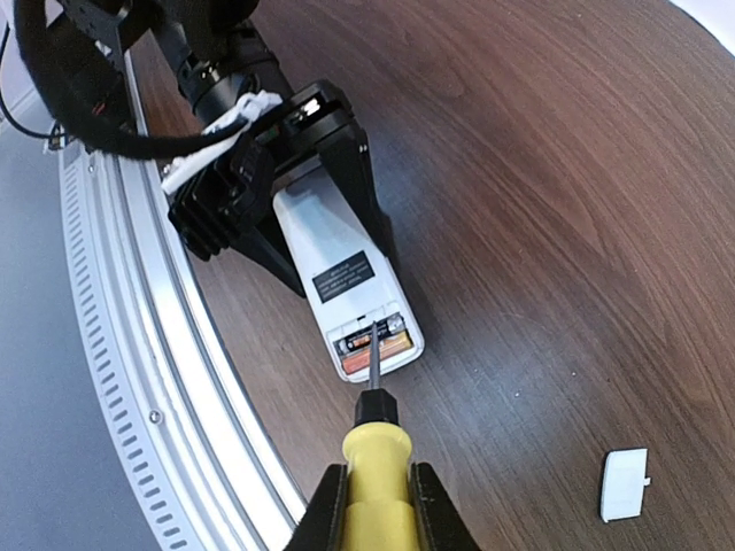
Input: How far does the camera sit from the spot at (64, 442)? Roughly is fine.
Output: Its depth is about 25 cm.
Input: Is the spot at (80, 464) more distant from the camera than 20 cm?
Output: Yes.
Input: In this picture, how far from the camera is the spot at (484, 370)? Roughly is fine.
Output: That's 24 cm.
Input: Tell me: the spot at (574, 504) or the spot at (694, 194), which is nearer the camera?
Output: That would be the spot at (574, 504).
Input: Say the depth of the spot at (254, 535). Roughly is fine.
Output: Close to 22 cm.
